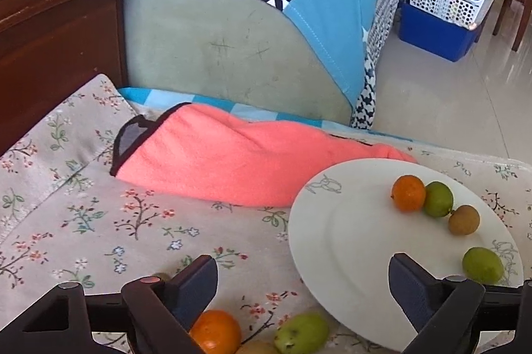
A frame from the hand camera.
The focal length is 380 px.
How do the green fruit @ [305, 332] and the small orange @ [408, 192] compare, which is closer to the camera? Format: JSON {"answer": "green fruit"}
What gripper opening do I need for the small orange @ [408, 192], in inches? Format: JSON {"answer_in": 1.2}
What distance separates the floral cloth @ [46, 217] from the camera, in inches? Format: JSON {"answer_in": 10.7}
